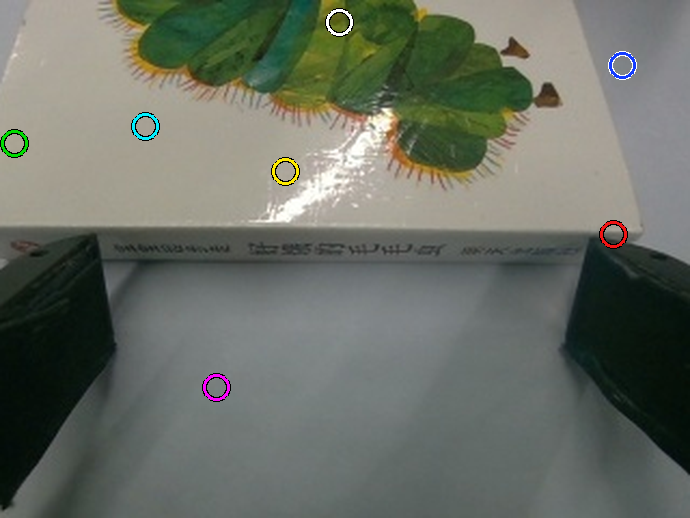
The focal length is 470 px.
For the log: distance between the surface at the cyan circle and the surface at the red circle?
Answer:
3.4 inches.
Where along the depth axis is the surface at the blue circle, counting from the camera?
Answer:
5.1 inches.
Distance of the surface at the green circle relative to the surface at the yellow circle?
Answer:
2.0 inches.
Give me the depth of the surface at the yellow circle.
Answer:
3.2 inches.
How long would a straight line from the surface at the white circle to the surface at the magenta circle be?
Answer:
3.1 inches.
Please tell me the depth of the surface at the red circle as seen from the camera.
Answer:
3.3 inches.
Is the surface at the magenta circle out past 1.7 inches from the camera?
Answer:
Yes.
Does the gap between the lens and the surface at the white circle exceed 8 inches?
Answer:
No.
